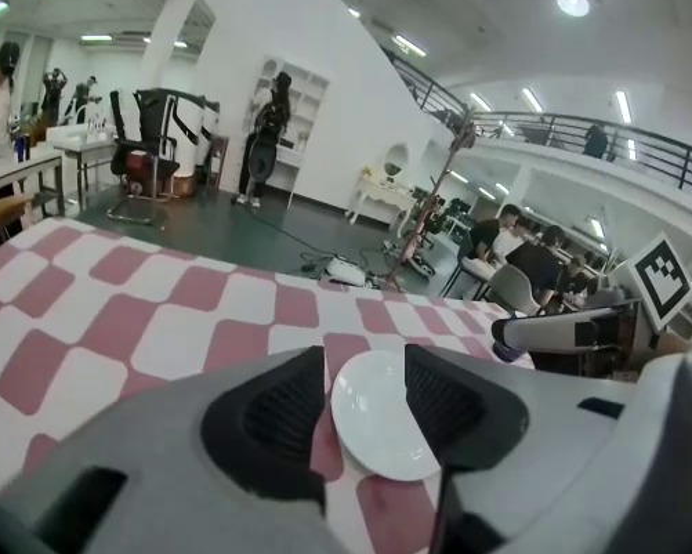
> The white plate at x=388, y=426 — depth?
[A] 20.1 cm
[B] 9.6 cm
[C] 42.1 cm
[A]
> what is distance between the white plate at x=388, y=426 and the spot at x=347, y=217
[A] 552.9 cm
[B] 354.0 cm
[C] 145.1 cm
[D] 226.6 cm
[B]
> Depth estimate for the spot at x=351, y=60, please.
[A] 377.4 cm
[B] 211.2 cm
[B]
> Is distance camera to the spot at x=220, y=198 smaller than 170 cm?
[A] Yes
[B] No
[B]
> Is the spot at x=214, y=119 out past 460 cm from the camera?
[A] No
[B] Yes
[A]
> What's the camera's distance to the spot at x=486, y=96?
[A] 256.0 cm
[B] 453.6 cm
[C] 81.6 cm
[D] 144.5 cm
[B]
